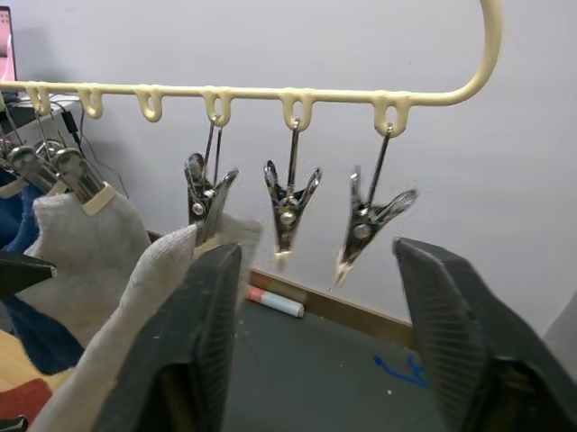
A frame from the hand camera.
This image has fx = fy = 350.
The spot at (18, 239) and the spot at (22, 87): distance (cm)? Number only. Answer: 9.4
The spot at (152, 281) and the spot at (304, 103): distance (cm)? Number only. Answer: 10.4
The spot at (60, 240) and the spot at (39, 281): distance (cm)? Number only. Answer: 4.3
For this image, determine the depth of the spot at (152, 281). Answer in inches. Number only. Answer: 6.3
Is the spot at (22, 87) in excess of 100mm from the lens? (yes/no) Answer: Yes.
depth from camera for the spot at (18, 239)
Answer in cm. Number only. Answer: 22.0
